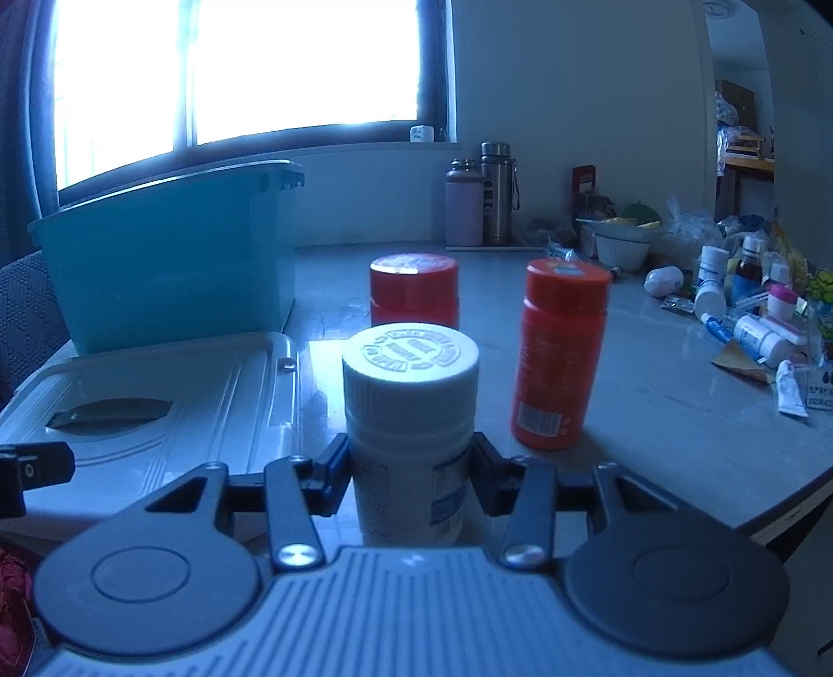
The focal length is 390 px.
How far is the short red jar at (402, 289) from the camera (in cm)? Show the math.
Physical span ≈ 4.6 cm
Edge pixels: (370, 288), (457, 291)
Span in pixels = √((457 − 370)² + (291 − 288)²) = 87 px
Distance = focal length × physical span ÷ span in pixels = 390 × 4.6 ÷ 87 = 20.6 cm
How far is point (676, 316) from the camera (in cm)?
43.3
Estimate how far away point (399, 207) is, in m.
0.858
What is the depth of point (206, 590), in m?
0.042
